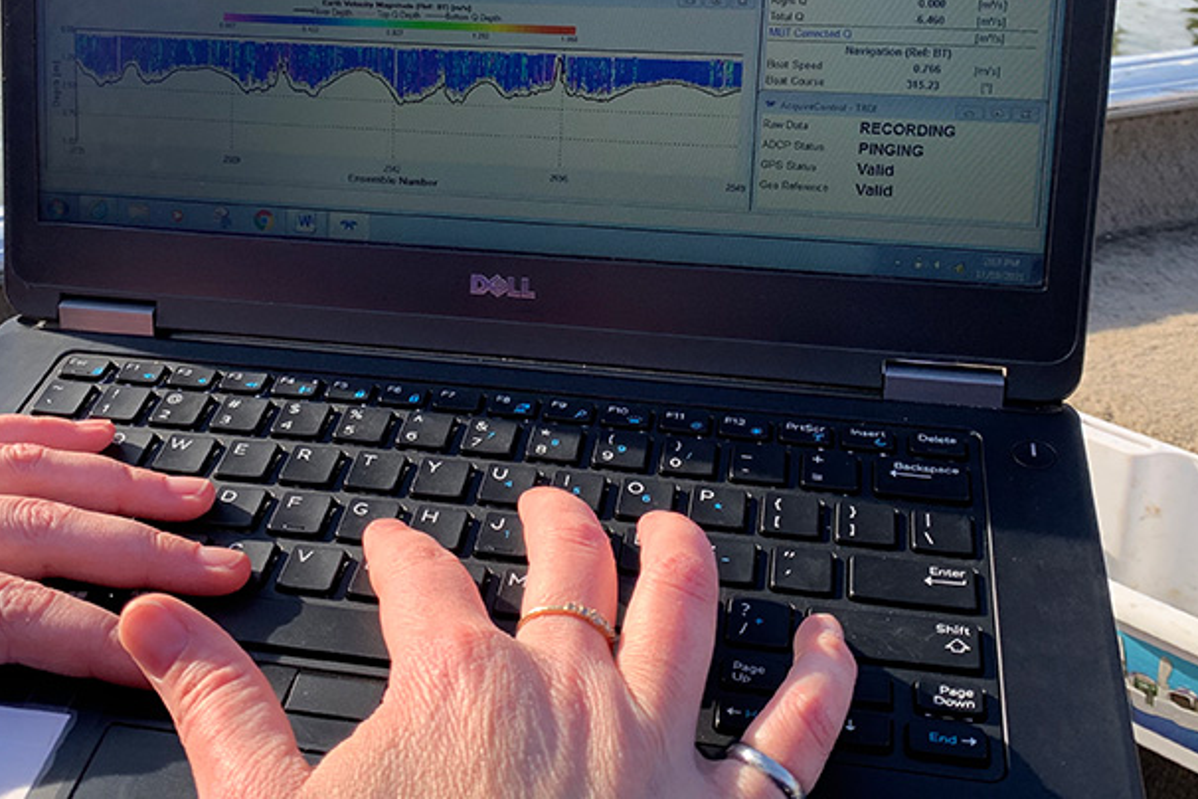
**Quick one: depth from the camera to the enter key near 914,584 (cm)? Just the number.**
47.3

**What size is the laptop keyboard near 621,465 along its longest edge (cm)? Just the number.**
27.2

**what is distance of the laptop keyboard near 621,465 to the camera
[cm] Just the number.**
51.5

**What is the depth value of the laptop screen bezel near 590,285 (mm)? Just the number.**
564

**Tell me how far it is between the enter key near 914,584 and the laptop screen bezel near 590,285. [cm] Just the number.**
14.2

